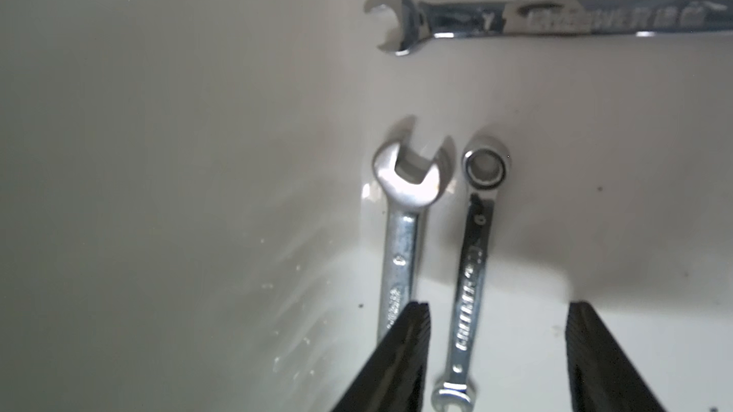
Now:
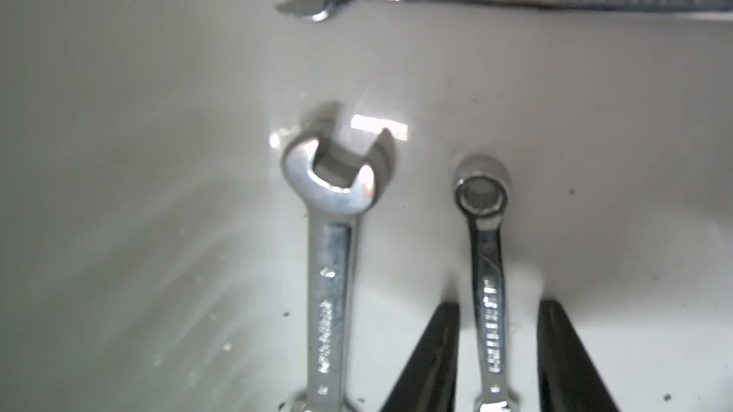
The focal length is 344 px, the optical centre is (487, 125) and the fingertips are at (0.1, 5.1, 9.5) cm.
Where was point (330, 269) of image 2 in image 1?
[401, 257]
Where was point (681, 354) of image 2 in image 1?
[724, 352]
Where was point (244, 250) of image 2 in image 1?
[334, 241]
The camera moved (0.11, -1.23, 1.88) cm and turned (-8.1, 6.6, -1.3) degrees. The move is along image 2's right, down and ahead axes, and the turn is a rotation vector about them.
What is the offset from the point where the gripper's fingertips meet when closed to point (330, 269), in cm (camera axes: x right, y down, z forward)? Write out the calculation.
In image 1: (401, 257)
Lens distortion: small
Without the rotation = (401, 257) rotated by (8.1, -6.6, 1.3) degrees = (360, 205)
Shift in y = 205 − 269 = -64 px
Pixels from centre = 205 − 125 = 80 px
Depth = (focal length × move down − pixels from centre × move ahead) ÷ shift = (344 × (-1.23) − 80 × 1.88) ÷ (-64) = (-423.12 − 150.4) ÷ (-64) = -573.52 ÷ (-64) = 9.0 cm
Right of the camera ≈ -4.1 cm
Down from the camera ≈ 3.5 cm
From the fingertips = (right, down, depth) − fingertips = (-4.1, 3.5, 9.0) − (0.1, 5.1, 9.5) = (-4.2, -1.6, -0.5) cm
Between the fingers? maybe
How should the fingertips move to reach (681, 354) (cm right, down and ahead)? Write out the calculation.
In image 1: (724, 352)
Lens distortion: small
Without the rotation = (724, 352) rotated by (8.1, -6.6, 1.3) degrees = (651, 280)
Shift in y = 280 − 354 = -74 px
Pixels from centre = 280 − 125 = 155 px
Depth = (focal length × move down − pixels from centre × move ahead) ÷ shift = (344 × (-1.23) − 155 × 1.88) ÷ (-74) = (-423.12 − 291.4) ÷ (-74) = -714.52 ÷ (-74) = 9.7 cm
Right of the camera ≈ 5.4 cm
Down from the camera ≈ 6.0 cm
From the fingertips = (right, down, depth) − fingertips = (5.4, 6.0, 9.7) − (0.1, 5.1, 9.5) = (5.3, 0.9, 0.2) cm
Between the fingers? no
